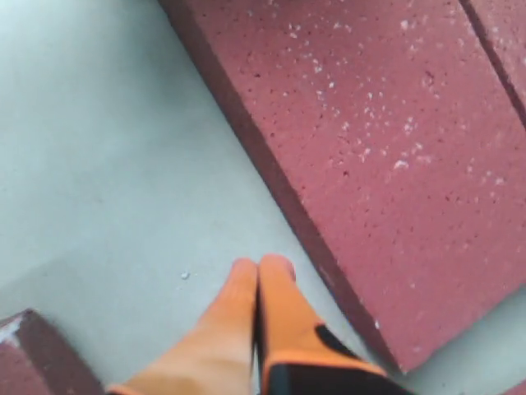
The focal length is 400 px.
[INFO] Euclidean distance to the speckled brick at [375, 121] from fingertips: 10.3 cm
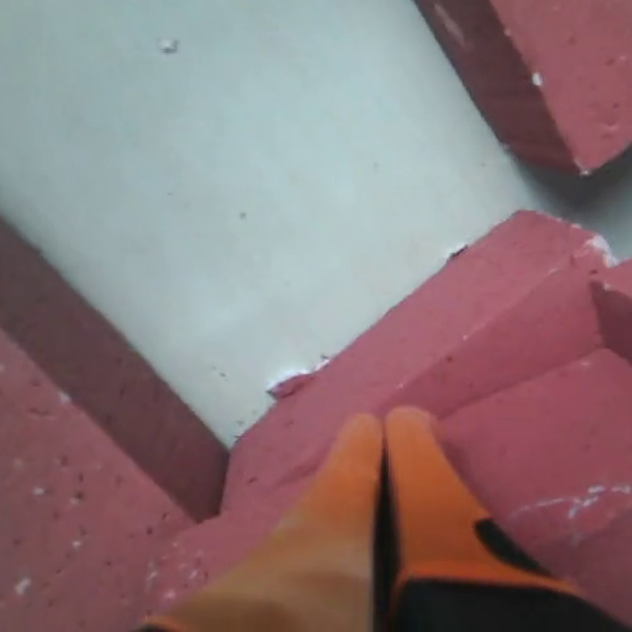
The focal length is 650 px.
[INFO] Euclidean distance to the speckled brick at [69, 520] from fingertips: 7.9 cm
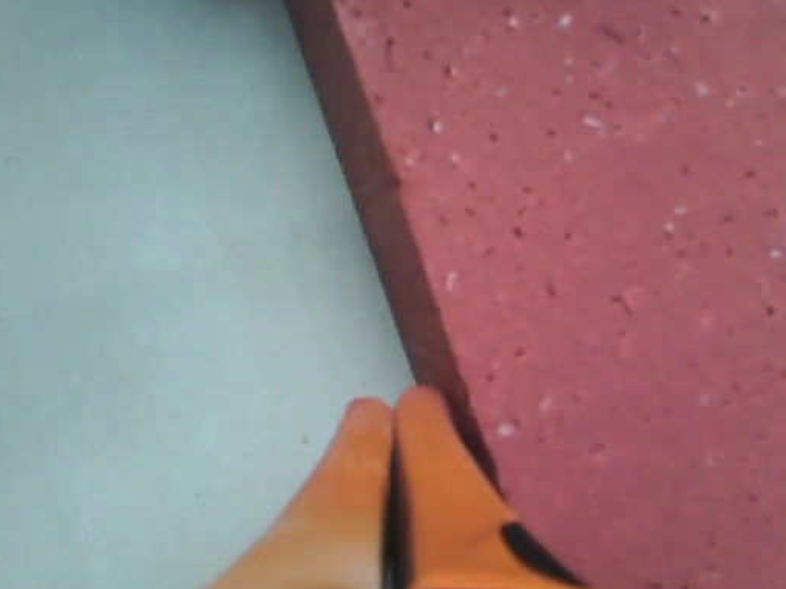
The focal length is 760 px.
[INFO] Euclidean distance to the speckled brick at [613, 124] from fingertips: 6.1 cm
